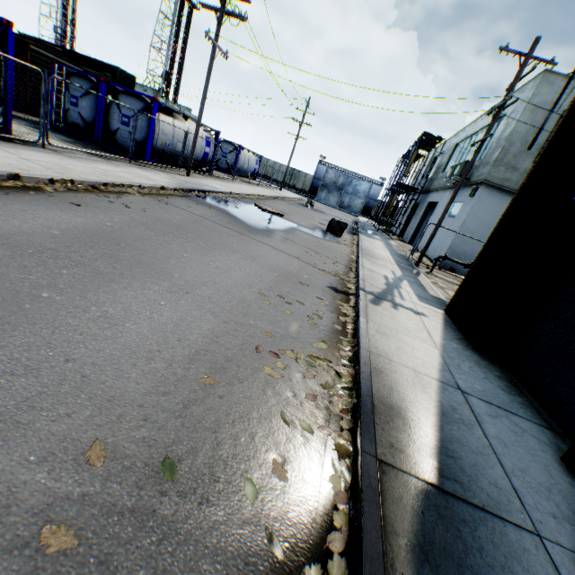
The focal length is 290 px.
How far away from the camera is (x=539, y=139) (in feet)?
45.5

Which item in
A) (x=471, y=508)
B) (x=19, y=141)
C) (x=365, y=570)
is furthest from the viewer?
(x=19, y=141)

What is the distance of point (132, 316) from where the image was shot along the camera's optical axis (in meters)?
3.34

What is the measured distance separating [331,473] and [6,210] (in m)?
6.18

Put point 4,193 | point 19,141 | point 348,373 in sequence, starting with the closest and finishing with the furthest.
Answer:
point 348,373 → point 4,193 → point 19,141

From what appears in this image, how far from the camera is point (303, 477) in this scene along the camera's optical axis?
88.4 inches

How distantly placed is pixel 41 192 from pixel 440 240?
18935 millimetres

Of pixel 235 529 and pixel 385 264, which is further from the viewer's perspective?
pixel 385 264

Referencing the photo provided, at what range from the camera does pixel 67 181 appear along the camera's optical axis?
7.04 m

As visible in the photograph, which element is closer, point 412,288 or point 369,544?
point 369,544

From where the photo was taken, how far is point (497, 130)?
1577 centimetres

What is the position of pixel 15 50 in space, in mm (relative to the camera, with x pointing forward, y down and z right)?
(15406, -12686, -14564)

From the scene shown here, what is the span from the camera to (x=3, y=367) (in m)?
2.23

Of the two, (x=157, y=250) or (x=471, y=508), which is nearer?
(x=471, y=508)

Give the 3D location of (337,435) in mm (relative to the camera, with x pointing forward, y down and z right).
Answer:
(2734, 1406, 474)

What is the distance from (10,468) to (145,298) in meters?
2.30

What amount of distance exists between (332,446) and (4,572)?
2157 millimetres

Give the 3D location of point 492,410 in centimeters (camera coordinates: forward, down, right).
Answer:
(382, 163, 273)

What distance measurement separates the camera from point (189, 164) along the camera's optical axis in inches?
606

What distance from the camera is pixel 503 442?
323 centimetres

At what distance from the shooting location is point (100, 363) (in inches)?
101

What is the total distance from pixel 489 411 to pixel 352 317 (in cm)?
248

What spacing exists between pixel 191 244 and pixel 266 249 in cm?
238
